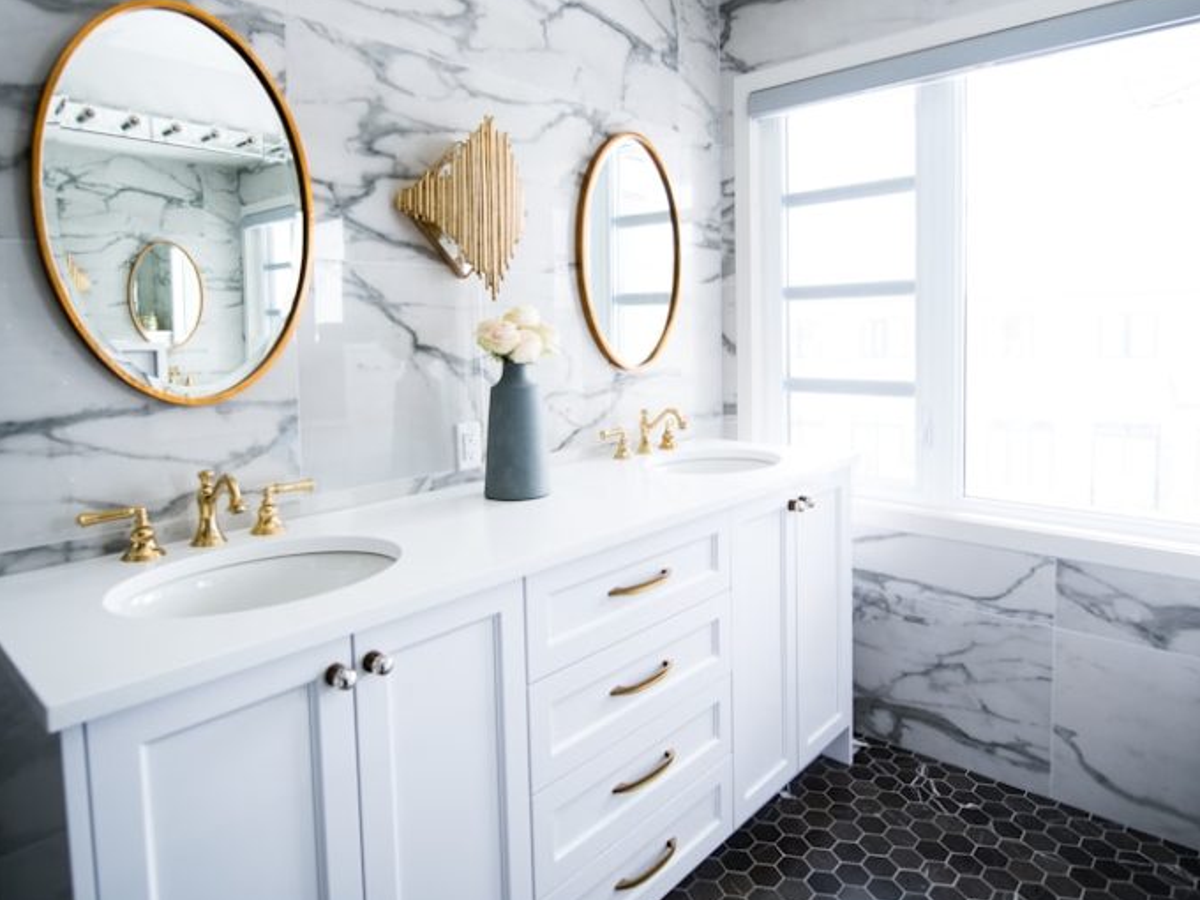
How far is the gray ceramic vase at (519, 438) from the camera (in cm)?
174.6
